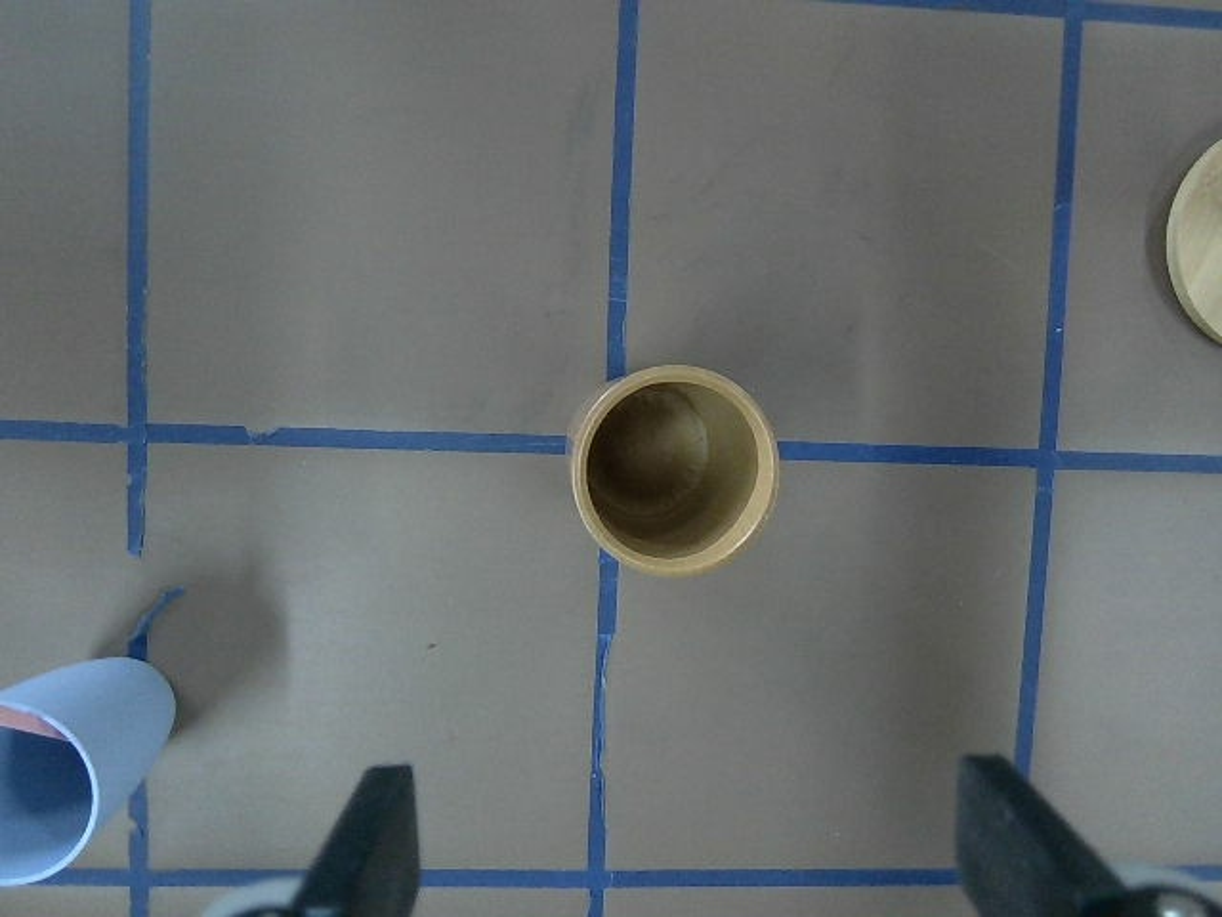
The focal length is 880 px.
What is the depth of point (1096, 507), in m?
0.488
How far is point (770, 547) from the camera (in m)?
0.478
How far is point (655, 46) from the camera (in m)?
0.453
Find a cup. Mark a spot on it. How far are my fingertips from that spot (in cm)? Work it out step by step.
Where the fingertips would meet: at (682, 784), depth: about 16.0 cm
Cup: at (673, 447), depth: about 45.9 cm
Ahead = object depth - fingertip depth = 45.9 - 16.0 = 29.9 cm
Right of the fingertips: about 1.6 cm
Down from the fingertips: about -6.3 cm
Distance = sqrt(ahead^2 + right^2 + down^2) = sqrt(29.9^2 + 1.6^2 + (-6.3)^2) = 30.6 cm
